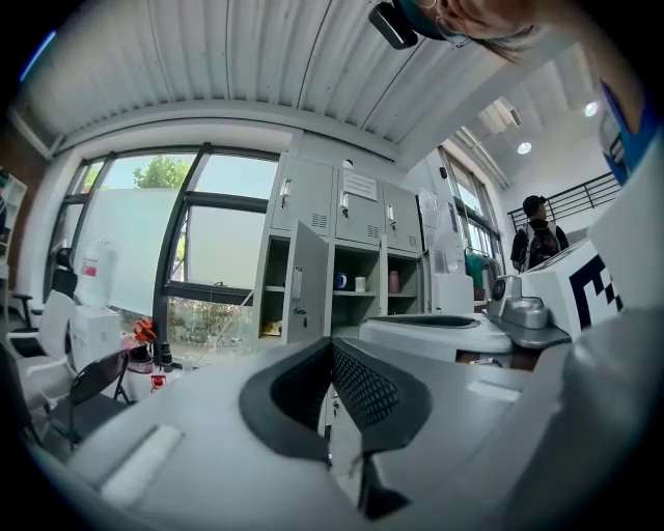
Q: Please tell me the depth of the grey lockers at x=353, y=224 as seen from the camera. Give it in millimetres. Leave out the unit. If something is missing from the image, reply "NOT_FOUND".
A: 773
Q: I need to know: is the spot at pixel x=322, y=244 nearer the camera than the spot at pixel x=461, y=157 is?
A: Yes
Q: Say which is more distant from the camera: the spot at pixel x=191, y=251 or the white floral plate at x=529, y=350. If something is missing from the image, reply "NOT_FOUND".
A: NOT_FOUND
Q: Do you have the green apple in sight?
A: No
